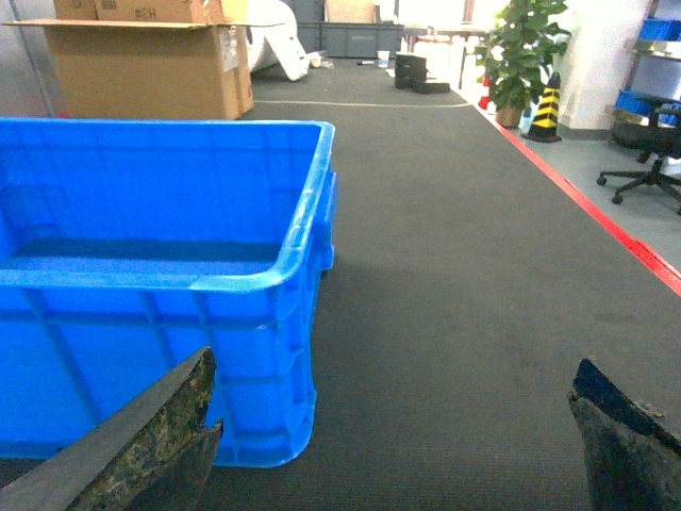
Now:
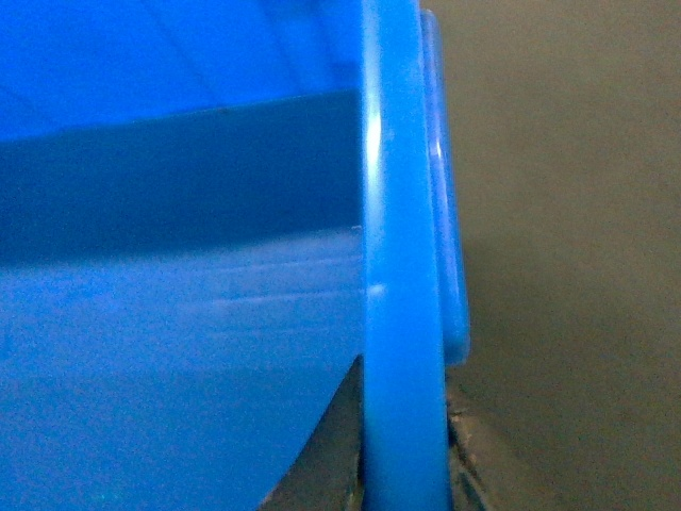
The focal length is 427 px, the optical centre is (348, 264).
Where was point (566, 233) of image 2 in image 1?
[410, 238]
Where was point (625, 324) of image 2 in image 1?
[436, 275]
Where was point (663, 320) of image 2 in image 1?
[459, 277]
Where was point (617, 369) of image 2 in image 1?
[428, 293]
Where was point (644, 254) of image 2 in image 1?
[455, 252]
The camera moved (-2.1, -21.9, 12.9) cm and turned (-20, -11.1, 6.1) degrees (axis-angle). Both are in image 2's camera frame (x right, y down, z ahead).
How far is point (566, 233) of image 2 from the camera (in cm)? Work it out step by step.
Match in image 1: (410, 238)
Lens distortion: small
Without the rotation = (410, 238) rotated by (20, 11.1, -6.1) degrees = (497, 60)
Disparity in y = 60 - 233 = -173 px
Pixels from centre = 60 - 264 = -204 px
Depth = (focal length * move down - pixels from centre * move ahead) / disparity = (427 * (-21.9) - (-204) * 12.9) / (-173) = (-9351.3 - (-2631.6)) / (-173) = -6719.7 / (-173) = 38.8 cm
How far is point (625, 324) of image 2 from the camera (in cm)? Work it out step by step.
Match in image 1: (436, 275)
Lens distortion: small
Without the rotation = (436, 275) rotated by (20, 11.1, -6.1) degrees = (528, 100)
Disparity in y = 100 - 324 = -224 px
Pixels from centre = 100 - 264 = -164 px
Depth = (focal length * move down - pixels from centre * move ahead) / disparity = (427 * (-21.9) - (-164) * 12.9) / (-224) = (-9351.3 - (-2115.6)) / (-224) = -7235.7 / (-224) = 32.3 cm
